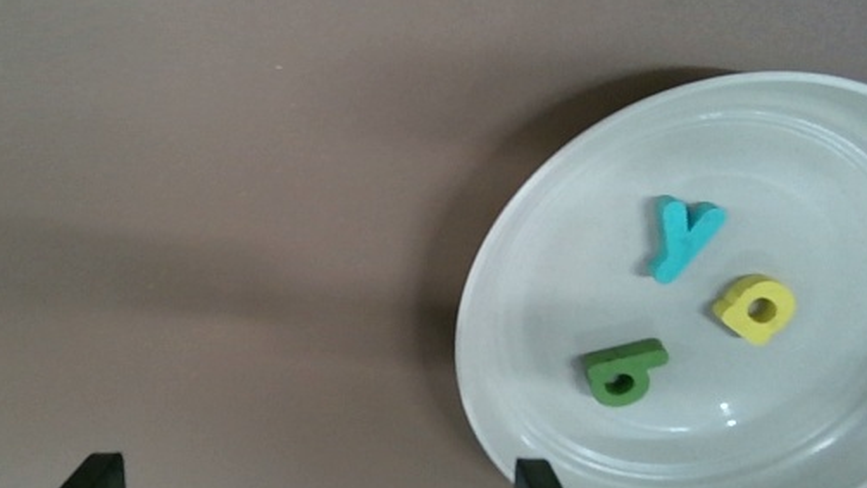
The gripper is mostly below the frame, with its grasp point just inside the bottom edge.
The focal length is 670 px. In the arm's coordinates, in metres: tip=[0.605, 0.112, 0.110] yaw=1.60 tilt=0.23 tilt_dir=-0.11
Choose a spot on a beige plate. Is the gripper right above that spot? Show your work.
Beige plate: at (814, 159)
Where the gripper would land: (348, 283)
Error right in the picture: about 0.171 m
Error up in the picture: about 0.052 m
Picture right, in the arm's axes = (cos(yaw), sin(yaw)) = (cos(1.60), sin(1.60)) = (-0.029, 1.000)
Picture up, in the arm's axes = (-sin(yaw), cos(yaw)) = (-1.000, -0.029)
Move = error right * picture right + error up * picture up = 0.171 * (-0.029, 1.000) + 0.052 * (-1.000, -0.029) = (-0.057, 0.169) m
New position = tip + move = (0.605, 0.112) + (-0.057, 0.169) = (0.548, 0.281) m
Distance to move = sqrt((-0.057)^2 + 0.169^2) = 0.178 m
Lined up (within 0.02 m)? 0.178 >= 0.02, so no
